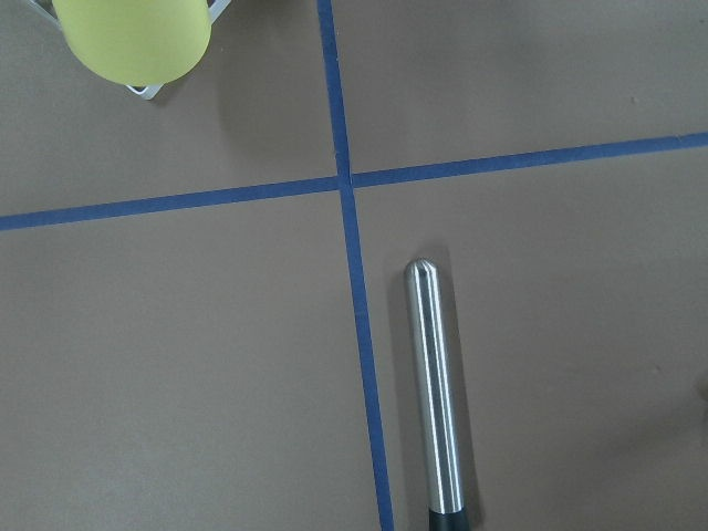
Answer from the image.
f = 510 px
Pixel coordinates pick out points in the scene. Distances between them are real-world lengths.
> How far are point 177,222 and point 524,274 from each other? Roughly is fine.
247 mm
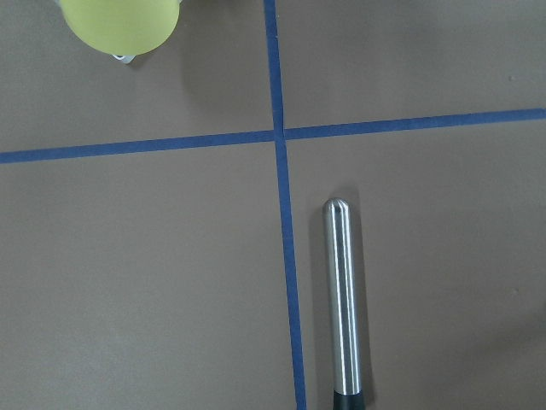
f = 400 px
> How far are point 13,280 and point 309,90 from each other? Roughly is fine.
319 mm
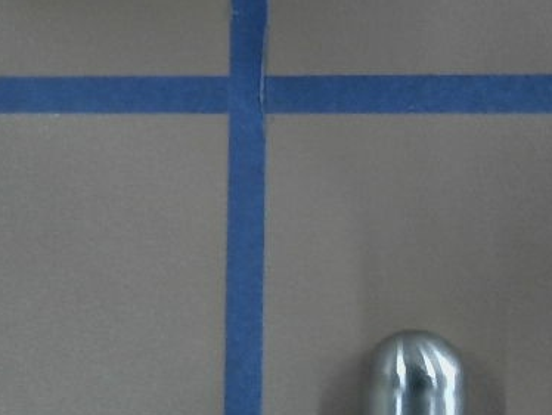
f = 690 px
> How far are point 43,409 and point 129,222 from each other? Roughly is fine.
55 mm
